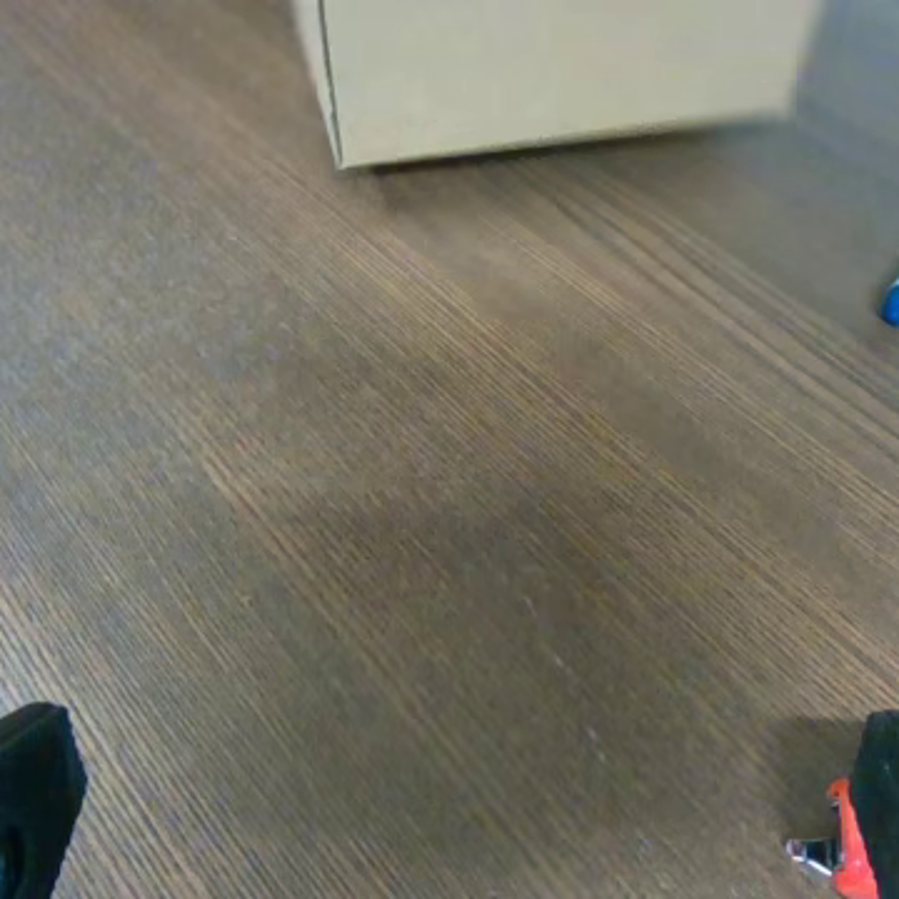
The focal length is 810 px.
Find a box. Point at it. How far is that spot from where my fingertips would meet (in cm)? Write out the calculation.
Where the fingertips would meet: pixel (468, 745), depth ≈ 9.5 cm
Box: pixel (453, 76), depth ≈ 29.3 cm
Forward = object depth - fingertip depth = 29.3 - 9.5 = 19.8 cm
Right of the fingertips ≈ -0.6 cm
Down from the fingertips ≈ -17.0 cm
Distance = sqrt(forward^2 + right^2 + down^2) = sqrt(19.8^2 + (-0.6)^2 + (-17.0)^2) = 26.1 cm
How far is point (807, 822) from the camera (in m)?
0.194
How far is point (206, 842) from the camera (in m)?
0.185
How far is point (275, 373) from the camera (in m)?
0.272
